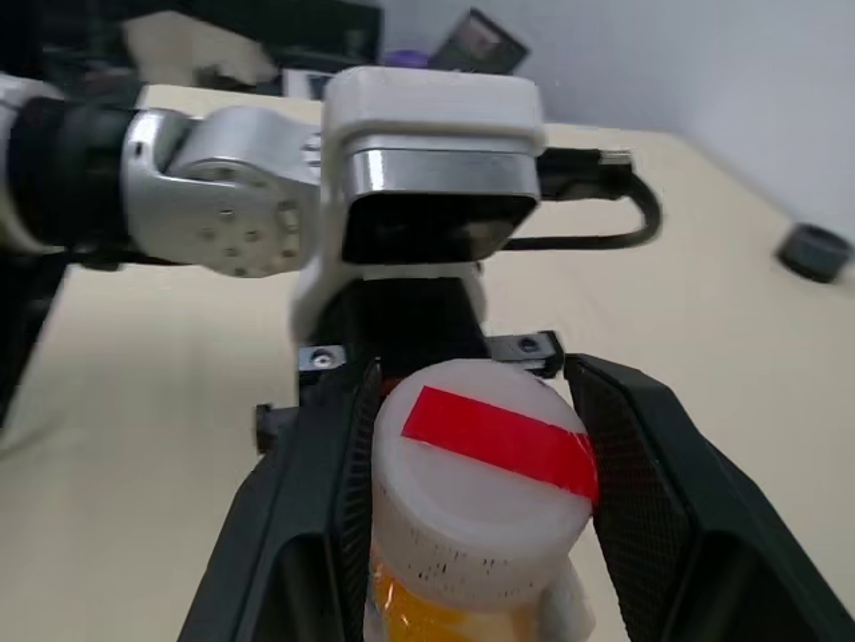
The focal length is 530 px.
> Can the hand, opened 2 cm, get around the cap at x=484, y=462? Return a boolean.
false
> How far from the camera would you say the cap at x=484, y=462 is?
roughly 8.2 cm
